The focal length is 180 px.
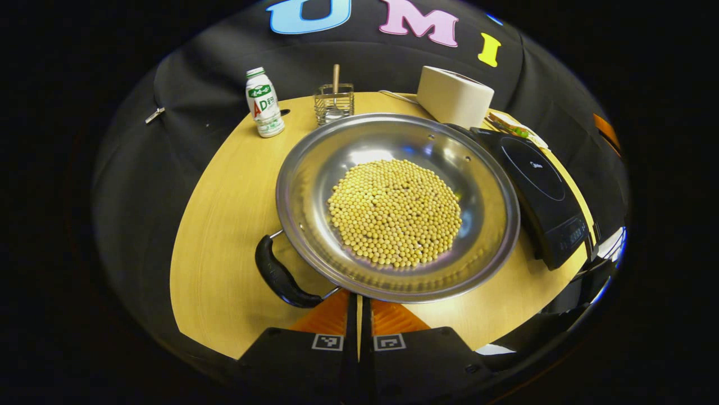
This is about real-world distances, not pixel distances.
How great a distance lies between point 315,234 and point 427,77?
1.765ft

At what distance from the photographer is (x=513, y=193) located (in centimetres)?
17.1

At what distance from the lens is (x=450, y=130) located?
0.754 ft

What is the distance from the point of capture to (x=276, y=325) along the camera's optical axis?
0.144 meters

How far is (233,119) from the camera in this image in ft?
1.693

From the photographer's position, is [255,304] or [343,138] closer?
[255,304]

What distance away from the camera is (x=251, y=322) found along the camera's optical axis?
0.461 ft

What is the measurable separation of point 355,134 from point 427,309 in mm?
272

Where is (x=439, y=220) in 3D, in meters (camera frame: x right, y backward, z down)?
(0.095, -0.214, 0.019)

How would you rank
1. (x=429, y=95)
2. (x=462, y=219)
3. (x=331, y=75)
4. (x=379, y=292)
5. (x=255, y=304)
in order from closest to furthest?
(x=379, y=292) → (x=255, y=304) → (x=462, y=219) → (x=429, y=95) → (x=331, y=75)

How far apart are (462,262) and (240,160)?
0.429 metres

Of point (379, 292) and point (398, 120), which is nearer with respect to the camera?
point (379, 292)

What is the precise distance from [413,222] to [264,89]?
38.8 cm

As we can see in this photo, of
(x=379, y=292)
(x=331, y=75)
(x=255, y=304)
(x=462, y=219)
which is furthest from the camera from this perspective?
(x=331, y=75)

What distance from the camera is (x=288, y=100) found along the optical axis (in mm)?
511

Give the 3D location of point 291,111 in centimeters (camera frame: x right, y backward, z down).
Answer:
(-21.5, -44.4, -32.4)

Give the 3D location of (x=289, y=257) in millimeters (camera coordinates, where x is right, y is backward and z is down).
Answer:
(-89, -199, 70)

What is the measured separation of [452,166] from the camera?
246 millimetres

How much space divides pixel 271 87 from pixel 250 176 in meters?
0.222

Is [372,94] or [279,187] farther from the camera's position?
[372,94]

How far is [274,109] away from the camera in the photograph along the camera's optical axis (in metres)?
0.305

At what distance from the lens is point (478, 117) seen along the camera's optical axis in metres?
0.326

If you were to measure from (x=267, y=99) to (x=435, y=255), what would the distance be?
0.426 m
